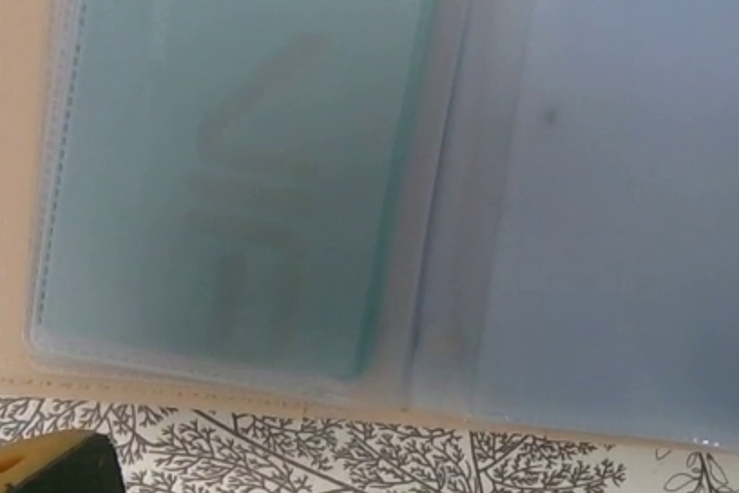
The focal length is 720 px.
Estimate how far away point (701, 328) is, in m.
0.13
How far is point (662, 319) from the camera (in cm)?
12.7
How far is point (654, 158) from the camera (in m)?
0.12
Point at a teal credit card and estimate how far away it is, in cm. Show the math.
Pixel: (247, 60)
Edge pixels: (67, 68), (410, 129)
Span in the image = √((410 − 67)² + (129 − 68)²) = 348 px
True span ≈ 5.6 cm
Depth = focal length × true span / span in the image = 720 × 5.6 / 348 = 11.6 cm
